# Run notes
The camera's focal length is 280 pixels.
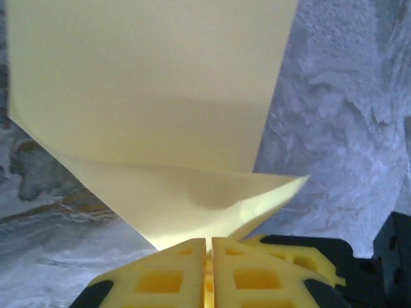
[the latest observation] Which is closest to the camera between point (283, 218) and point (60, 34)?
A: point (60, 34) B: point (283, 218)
A
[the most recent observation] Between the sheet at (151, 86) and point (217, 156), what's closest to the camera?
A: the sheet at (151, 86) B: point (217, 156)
A
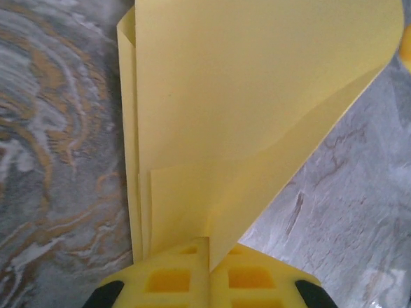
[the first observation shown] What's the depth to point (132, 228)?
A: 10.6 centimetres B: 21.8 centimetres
A
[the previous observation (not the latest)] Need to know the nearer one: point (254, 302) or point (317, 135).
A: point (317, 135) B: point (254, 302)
B
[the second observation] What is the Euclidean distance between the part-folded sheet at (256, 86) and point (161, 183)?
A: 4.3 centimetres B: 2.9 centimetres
A
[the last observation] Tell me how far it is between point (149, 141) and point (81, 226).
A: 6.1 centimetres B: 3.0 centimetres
B
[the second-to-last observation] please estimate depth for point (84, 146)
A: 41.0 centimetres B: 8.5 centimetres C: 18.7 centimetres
B
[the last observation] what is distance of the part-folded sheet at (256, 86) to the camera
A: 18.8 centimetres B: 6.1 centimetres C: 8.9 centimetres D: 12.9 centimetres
C
